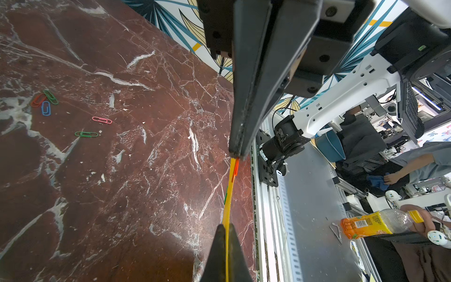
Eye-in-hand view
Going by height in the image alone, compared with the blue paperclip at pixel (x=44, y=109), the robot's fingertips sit lower.
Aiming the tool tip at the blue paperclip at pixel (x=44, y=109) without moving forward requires 27cm left and 2cm up.
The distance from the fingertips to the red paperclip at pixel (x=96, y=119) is 30cm.
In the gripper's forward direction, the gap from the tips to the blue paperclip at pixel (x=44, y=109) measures 17cm.
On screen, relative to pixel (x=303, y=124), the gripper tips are lower.
